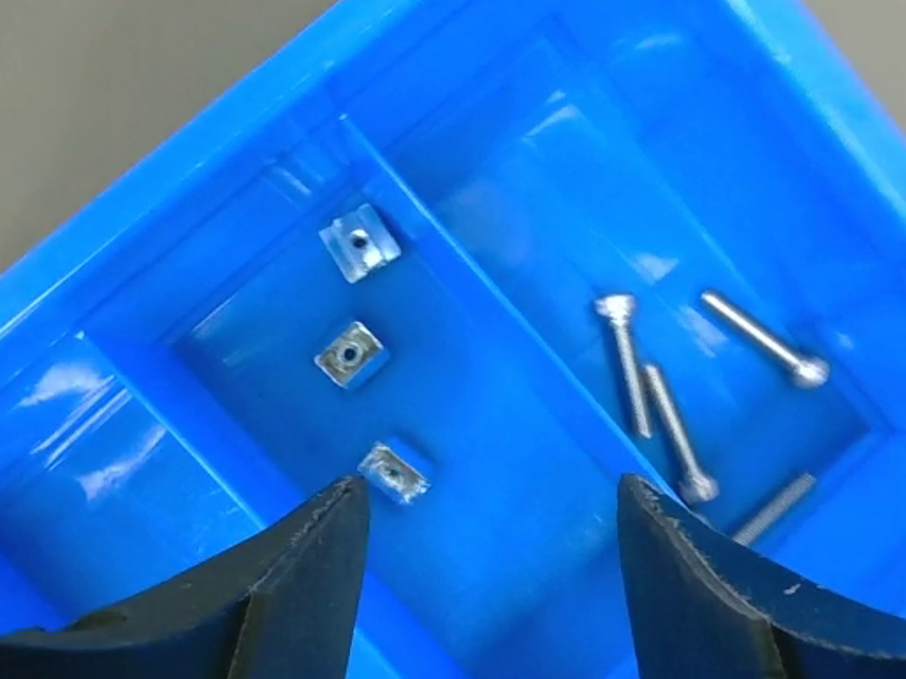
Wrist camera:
<question>After rotating the image a quarter turn to the right, would the little square silver nut at [349, 359] sit above or below the screw at [811, 368]?</question>
<answer>above</answer>
<question>Imagine showing someone this image flipped left-to-right; which object would they see farther right, the little square silver nut at [349, 359] or the screw at [811, 368]?</question>
<answer>the little square silver nut</answer>
